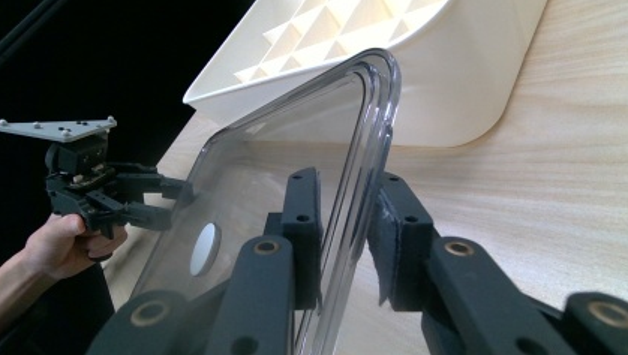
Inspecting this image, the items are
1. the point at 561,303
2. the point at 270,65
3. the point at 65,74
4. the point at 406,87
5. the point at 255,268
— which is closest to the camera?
the point at 255,268

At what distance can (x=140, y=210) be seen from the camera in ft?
1.004

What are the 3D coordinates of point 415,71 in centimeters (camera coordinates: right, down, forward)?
(4.2, -4.3, 13.2)

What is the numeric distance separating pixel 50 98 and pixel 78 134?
3.033ft

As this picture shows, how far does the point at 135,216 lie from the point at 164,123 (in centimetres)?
96.7

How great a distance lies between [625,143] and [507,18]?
73 mm

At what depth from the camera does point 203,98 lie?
27.4 centimetres

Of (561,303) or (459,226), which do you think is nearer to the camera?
(561,303)

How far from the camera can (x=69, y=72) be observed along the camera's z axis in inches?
40.38

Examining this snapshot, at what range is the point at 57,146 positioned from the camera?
1.035 ft

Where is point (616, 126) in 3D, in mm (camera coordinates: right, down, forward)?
(122, -21, 130)

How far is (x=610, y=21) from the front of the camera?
0.519ft

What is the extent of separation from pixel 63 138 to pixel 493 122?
14.29 inches

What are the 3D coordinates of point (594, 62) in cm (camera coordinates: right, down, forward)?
(13.2, -5.4, 15.2)

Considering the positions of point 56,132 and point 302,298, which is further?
point 56,132

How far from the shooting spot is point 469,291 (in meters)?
0.057

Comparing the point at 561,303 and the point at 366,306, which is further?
the point at 366,306

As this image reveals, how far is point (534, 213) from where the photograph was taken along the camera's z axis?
0.132 meters

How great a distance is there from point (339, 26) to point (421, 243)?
27.1 cm

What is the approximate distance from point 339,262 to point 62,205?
34.1 centimetres

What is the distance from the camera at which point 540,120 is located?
6.03 inches

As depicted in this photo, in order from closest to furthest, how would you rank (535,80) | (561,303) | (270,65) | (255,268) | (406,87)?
(255,268)
(561,303)
(406,87)
(535,80)
(270,65)

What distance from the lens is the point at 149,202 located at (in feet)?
1.548
